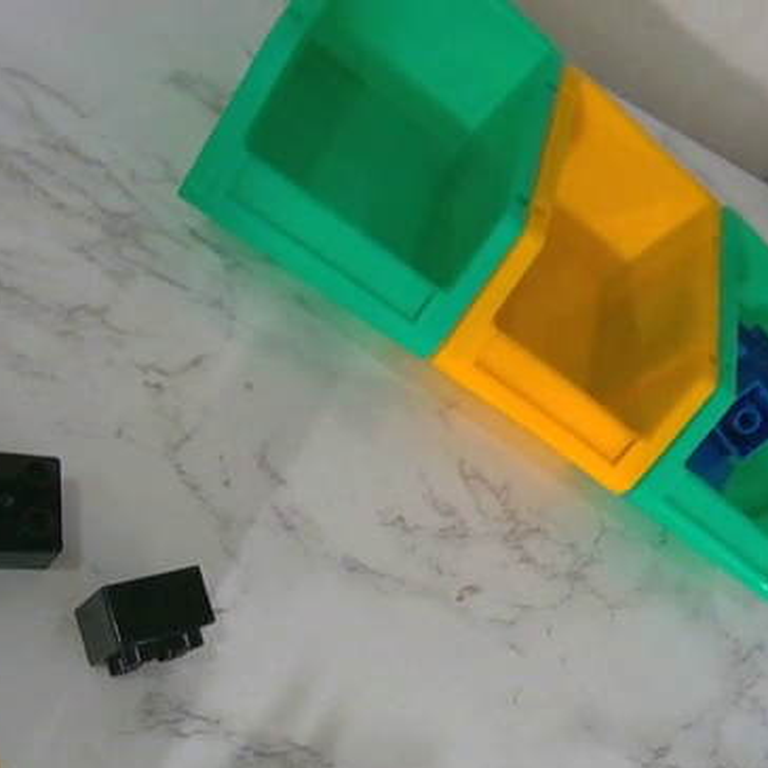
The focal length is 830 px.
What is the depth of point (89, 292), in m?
0.304
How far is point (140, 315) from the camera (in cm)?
31.3
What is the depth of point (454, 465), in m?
0.382
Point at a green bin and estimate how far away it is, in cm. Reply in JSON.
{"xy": [370, 157], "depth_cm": 41.5}
